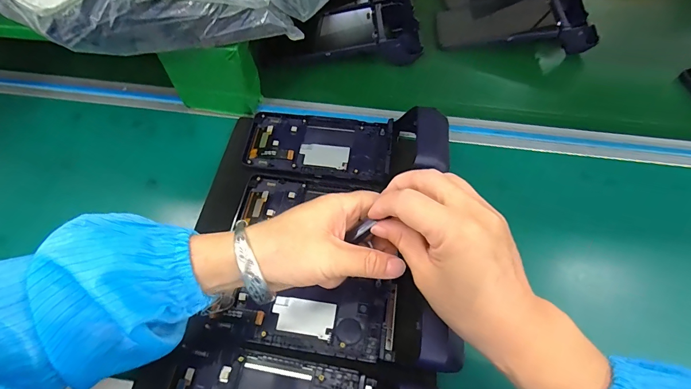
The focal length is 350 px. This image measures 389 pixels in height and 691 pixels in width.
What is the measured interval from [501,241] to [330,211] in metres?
0.111

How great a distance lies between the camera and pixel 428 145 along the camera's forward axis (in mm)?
359

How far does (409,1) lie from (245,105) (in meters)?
0.304

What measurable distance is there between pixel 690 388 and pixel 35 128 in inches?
26.07

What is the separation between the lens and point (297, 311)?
12.59 inches

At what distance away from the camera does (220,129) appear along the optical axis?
439mm

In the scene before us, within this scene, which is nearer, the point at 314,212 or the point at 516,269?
the point at 516,269

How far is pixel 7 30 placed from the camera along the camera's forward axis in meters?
0.380

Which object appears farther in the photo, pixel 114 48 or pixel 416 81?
pixel 416 81

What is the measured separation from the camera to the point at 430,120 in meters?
0.375

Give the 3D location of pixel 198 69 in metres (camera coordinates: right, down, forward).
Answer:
(-0.161, -0.137, 0.388)

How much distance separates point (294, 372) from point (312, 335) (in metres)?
0.031

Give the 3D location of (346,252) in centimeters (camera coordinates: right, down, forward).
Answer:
(0.1, 3.9, 23.9)

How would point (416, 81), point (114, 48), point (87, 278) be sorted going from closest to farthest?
1. point (87, 278)
2. point (114, 48)
3. point (416, 81)

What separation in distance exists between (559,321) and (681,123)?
452 mm

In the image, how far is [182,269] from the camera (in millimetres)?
219

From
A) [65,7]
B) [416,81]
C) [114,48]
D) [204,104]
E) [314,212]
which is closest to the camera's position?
[314,212]

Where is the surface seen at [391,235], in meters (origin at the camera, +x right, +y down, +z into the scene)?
(0.032, 0.029, 0.250)

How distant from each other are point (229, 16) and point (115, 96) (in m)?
0.235

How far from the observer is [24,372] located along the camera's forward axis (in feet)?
0.661

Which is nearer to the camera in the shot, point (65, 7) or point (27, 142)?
point (65, 7)

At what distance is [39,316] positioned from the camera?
0.195 metres

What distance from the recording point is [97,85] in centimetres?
47.3
